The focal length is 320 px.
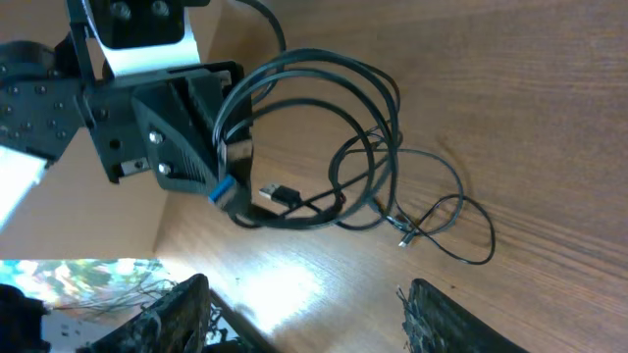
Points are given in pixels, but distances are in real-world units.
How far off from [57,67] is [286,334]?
0.49 m

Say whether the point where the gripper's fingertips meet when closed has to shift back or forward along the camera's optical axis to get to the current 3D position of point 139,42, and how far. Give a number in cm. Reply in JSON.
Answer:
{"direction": "forward", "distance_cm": 8.7}

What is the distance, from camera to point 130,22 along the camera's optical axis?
170 millimetres

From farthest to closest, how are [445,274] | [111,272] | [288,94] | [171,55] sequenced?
[111,272]
[288,94]
[445,274]
[171,55]

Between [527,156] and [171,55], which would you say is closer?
[171,55]

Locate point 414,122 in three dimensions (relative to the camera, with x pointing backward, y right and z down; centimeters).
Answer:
(-44.9, 14.6, -7.6)

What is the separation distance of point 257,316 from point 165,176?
48.2cm

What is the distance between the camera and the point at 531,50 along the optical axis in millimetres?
363

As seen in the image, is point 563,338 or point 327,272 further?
point 327,272

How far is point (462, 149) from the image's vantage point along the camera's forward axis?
396mm

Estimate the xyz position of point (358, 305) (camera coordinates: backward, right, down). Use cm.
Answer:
(-45.5, 6.8, 18.6)

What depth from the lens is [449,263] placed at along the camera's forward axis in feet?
1.25

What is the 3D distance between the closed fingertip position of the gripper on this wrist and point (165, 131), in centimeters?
12.2

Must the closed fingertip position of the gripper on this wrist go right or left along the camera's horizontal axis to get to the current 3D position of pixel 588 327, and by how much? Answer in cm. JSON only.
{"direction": "right", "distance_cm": 25.3}

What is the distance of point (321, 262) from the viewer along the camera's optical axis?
0.52 metres

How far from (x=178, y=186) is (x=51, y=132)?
0.12m

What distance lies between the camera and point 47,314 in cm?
34.8

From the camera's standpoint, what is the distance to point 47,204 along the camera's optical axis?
789 mm

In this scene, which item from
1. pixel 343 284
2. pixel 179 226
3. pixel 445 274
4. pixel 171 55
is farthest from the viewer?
pixel 179 226

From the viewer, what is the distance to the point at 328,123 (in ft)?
1.86

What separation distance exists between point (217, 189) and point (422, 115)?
1.186ft

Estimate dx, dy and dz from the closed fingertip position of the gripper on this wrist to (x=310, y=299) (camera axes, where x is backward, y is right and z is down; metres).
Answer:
(-0.423, -0.001, 0.167)

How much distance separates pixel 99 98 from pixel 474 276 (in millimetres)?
388

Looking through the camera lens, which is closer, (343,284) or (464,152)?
(464,152)

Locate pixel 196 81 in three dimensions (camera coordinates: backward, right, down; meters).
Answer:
(-0.184, -0.066, -0.054)

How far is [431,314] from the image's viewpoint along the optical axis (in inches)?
2.99

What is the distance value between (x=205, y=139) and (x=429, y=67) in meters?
0.38
